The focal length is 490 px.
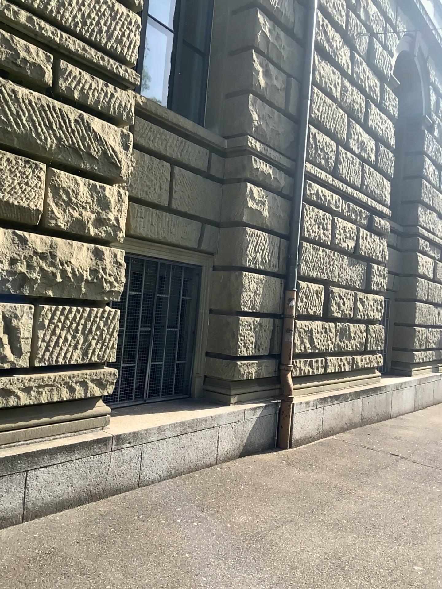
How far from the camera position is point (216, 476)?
462cm

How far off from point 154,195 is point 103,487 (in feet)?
8.97

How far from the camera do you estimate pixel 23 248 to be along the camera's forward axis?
11.2 ft

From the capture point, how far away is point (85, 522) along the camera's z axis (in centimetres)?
341

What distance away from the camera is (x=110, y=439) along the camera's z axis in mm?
3920

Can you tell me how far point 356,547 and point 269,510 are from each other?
0.72m

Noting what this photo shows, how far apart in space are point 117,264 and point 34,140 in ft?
3.79

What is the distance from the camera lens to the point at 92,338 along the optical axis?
12.9 feet

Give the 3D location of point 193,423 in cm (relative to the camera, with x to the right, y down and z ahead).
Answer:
(-26, 131, 475)

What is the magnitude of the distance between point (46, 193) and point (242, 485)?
2982 mm

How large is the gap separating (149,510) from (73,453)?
72 centimetres

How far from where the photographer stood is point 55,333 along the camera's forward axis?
367cm

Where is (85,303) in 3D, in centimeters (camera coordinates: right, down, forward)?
(-106, 12, 388)

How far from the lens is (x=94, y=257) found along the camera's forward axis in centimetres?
393

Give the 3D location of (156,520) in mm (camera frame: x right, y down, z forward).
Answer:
(-460, 1680, 3561)

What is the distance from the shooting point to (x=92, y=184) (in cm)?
389

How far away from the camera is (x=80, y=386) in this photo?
12.7 feet
